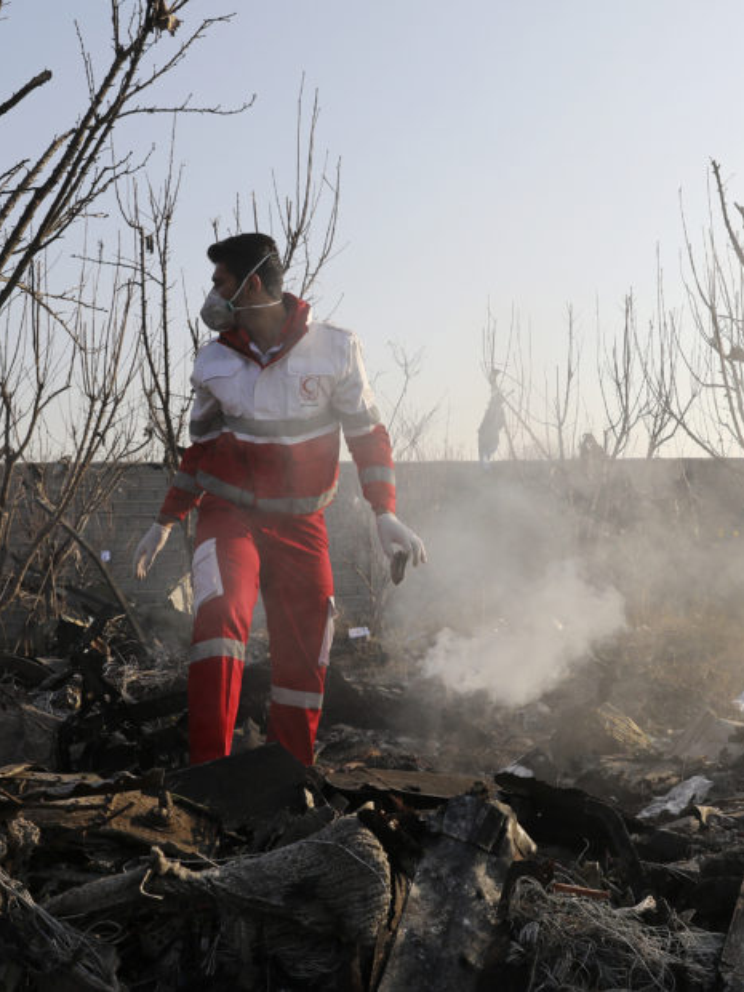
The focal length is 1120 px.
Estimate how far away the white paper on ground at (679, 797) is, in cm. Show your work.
Opposite edges: (641, 819), (711, 780)
True size ≈ 31.0 cm
Size in pixels = √((711 − 641)² + (819 − 780)²) = 80 px
Depth = focal length × true size ÷ size in pixels = 1120 × 31.0 ÷ 80 = 434.0 cm
